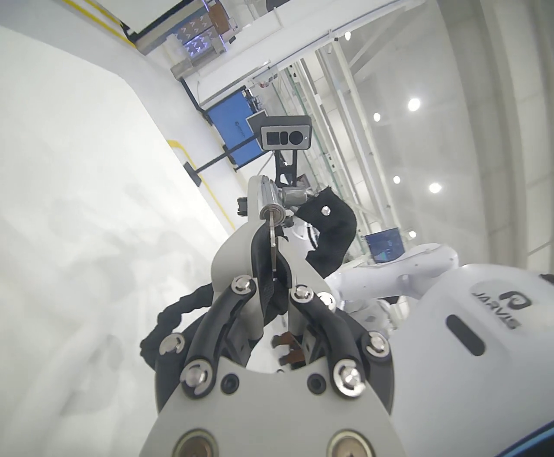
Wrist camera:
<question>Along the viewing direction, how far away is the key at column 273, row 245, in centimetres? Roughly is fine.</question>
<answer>13 cm</answer>
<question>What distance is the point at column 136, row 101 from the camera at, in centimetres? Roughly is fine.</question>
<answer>54 cm</answer>
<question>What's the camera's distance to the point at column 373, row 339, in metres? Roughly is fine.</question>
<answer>0.07 m</answer>
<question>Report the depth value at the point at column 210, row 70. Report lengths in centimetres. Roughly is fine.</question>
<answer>368 cm</answer>
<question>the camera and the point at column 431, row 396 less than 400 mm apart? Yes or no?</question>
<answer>yes</answer>
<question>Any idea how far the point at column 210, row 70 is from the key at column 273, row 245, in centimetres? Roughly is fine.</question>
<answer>484 cm</answer>
